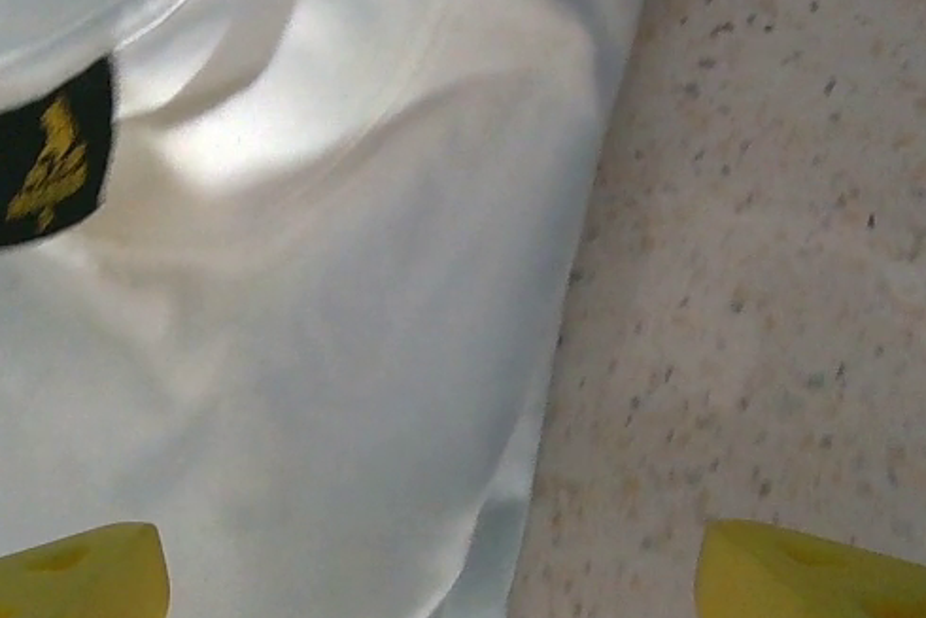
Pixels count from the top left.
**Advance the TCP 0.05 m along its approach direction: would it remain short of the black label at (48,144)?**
yes

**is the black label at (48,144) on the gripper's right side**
no

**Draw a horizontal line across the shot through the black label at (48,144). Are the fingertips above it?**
no

